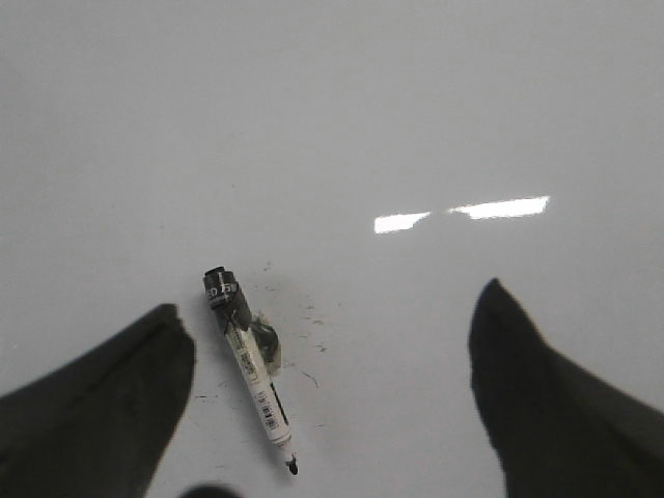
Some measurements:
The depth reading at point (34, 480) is 6.5 centimetres.
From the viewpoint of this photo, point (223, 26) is 36.0 centimetres away.
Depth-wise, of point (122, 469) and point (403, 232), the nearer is point (122, 469).
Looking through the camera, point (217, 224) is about 35.3 centimetres away.
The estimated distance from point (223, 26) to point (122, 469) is 33.1 centimetres.
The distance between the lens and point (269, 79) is 35.7 centimetres.
